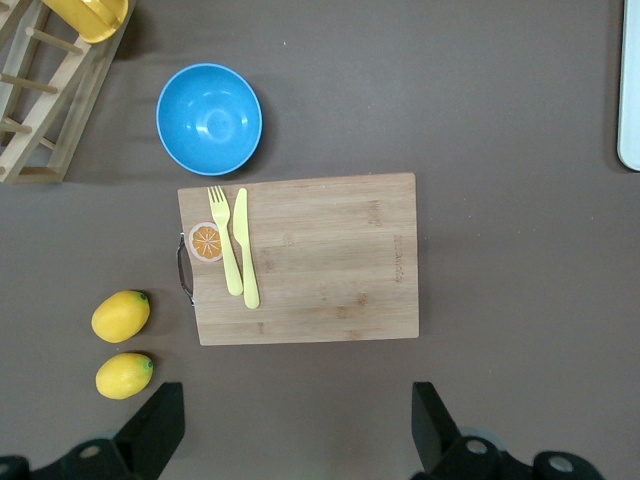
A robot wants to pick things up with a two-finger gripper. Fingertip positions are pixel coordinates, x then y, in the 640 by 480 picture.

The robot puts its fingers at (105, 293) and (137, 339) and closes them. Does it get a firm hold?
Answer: Yes

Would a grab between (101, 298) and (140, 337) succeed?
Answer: Yes

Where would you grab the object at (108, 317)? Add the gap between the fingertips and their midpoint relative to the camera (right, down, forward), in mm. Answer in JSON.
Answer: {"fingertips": [[107, 291], [142, 337]], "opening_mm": 86, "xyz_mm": [-297, 105, 577]}

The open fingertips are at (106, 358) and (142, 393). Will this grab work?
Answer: Yes

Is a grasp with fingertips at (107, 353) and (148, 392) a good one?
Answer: Yes

